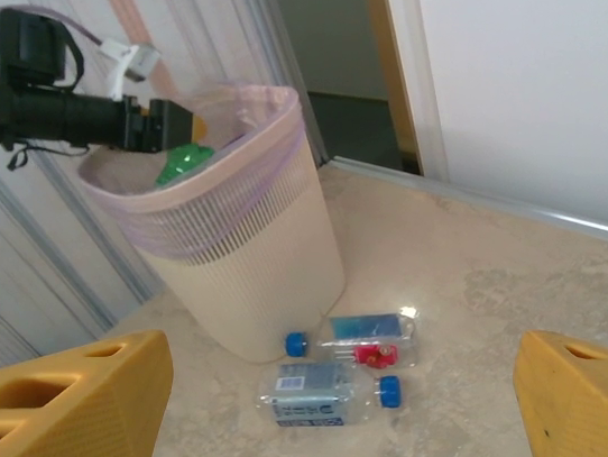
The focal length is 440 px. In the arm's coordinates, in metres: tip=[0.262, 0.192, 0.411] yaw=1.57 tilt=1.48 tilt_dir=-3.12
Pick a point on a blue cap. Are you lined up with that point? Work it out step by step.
Blue cap: at (390, 390)
Going straight down, the gripper lands: below the picture
Offset right in the picture ≈ -0.042 m
Offset up in the picture ≈ 0.227 m
Picture right, in the arm's axes = (cos(yaw), sin(yaw)) = (cos(1.57), sin(1.57)) = (0.001, 1.000)
Picture up, in the arm's axes = (-sin(yaw), cos(yaw)) = (-1.000, 0.001)
Move = offset right * picture right + offset up * picture up = -0.042 * (0.001, 1.000) + 0.227 * (-1.000, 0.001) = (-0.227, -0.042) m
New position = tip + move = (0.262, 0.192) + (-0.227, -0.042) = (0.035, 0.150) m
Length of the move = sqrt((-0.227)^2 + (-0.042)^2) = 0.231 m
Lined up (within 0.02 m)? 0.231 >= 0.02, so no
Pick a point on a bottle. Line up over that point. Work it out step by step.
Bottle: at (331, 393)
Going straight down, the gripper lands: below the picture
Offset right in the picture ≈ -0.104 m
Offset up in the picture ≈ 0.225 m
Picture right, in the arm's axes = (cos(yaw), sin(yaw)) = (cos(1.57), sin(1.57)) = (0.001, 1.000)
Picture up, in the arm's axes = (-sin(yaw), cos(yaw)) = (-1.000, 0.001)
Move = offset right * picture right + offset up * picture up = -0.104 * (0.001, 1.000) + 0.225 * (-1.000, 0.001) = (-0.225, -0.104) m
New position = tip + move = (0.262, 0.192) + (-0.225, -0.104) = (0.037, 0.088) m
Length of the move = sqrt((-0.225)^2 + (-0.104)^2) = 0.248 m
Already lined up (within 0.02 m)? 0.248 >= 0.02, so no
